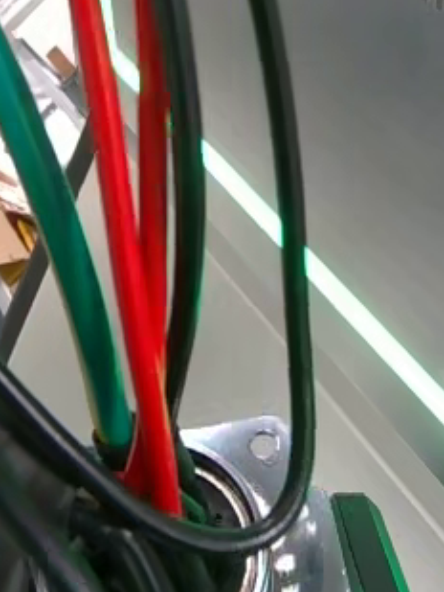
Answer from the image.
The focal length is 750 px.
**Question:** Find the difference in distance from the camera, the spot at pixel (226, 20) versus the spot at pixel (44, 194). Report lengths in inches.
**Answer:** 3 in

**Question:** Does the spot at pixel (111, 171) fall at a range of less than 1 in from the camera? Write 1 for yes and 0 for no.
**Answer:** 0

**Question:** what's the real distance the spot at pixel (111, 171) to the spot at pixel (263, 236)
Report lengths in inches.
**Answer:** 2 in

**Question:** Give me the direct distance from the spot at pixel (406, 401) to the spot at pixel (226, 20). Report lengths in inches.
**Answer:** 3 in

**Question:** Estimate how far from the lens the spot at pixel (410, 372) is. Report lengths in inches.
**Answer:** 5 in

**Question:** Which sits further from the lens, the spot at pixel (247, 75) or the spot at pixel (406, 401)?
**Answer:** The spot at pixel (247, 75)

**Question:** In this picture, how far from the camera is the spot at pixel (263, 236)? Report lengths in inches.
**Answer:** 5 in

